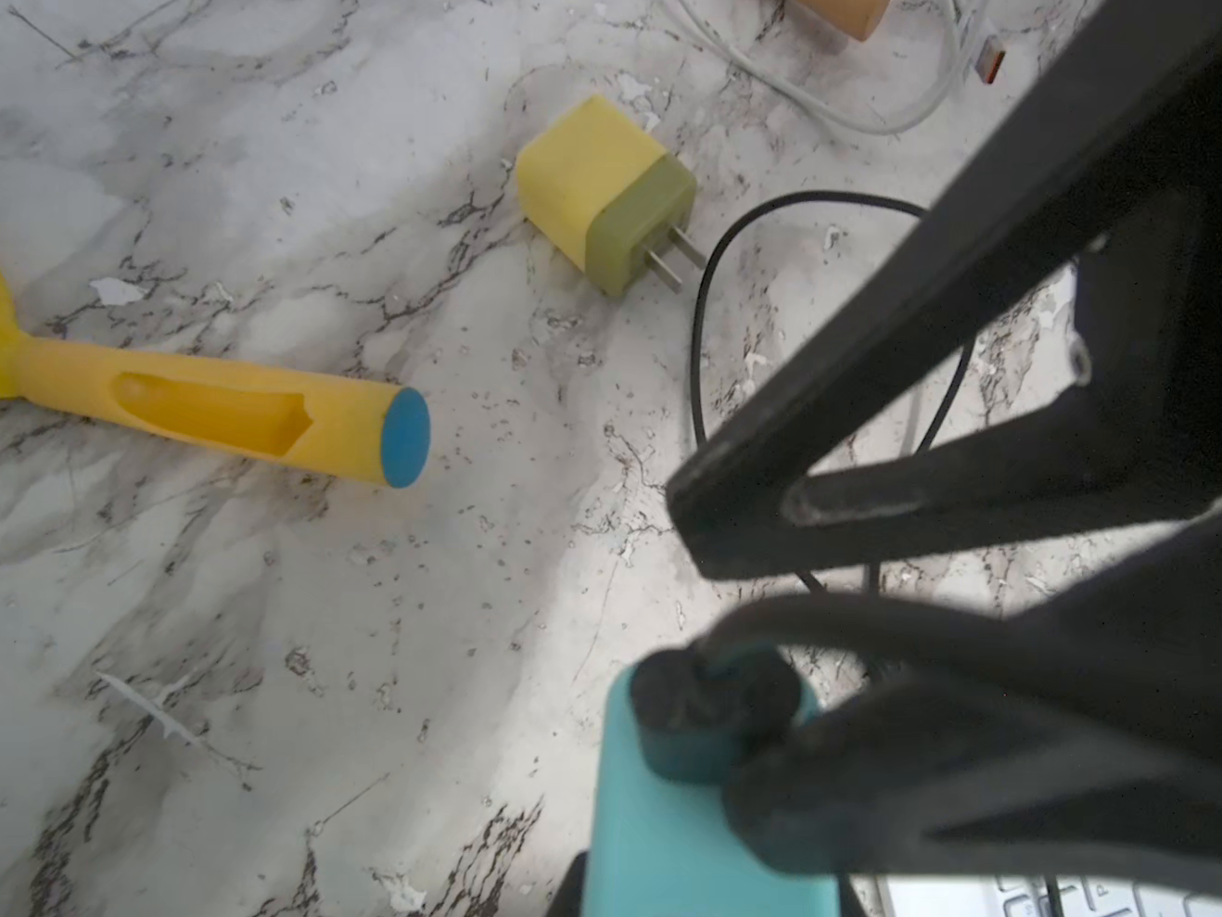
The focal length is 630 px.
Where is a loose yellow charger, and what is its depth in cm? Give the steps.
Pixel: (605, 196)
Edge pixels: (563, 254), (666, 150)
Size in the image = sqrt((666 - 563)^2 + (254 - 150)^2) = 146 px
True size: about 4.5 cm
Depth = focal length * true size / size in the image = 630 * 4.5 / 146 = 19.4 cm
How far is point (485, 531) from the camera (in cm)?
19.0
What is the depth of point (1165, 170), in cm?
4.9
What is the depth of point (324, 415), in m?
0.157
